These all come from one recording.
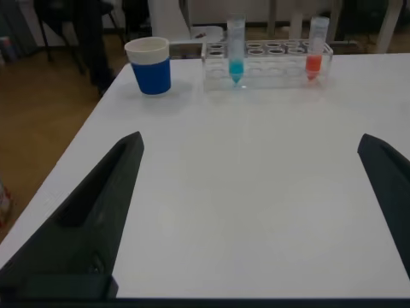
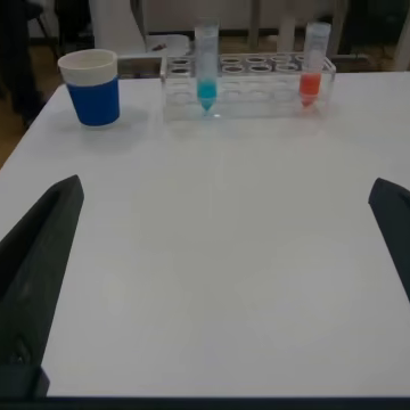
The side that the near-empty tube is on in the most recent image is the right.
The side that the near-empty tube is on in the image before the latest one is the right.
